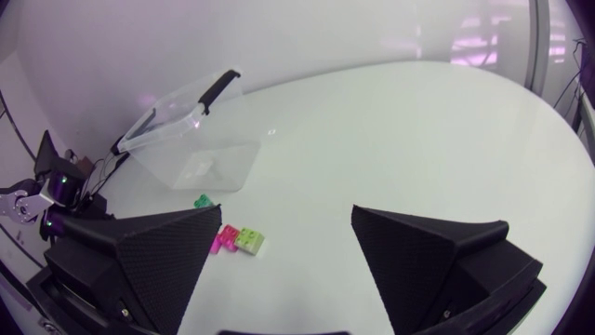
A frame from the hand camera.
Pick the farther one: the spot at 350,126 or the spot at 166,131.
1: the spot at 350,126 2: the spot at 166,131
1
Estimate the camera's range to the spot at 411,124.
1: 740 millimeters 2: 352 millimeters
2
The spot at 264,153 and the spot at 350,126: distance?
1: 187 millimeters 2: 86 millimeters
1
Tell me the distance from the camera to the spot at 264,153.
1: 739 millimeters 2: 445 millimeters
2
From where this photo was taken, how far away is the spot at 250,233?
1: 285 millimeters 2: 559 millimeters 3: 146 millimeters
1
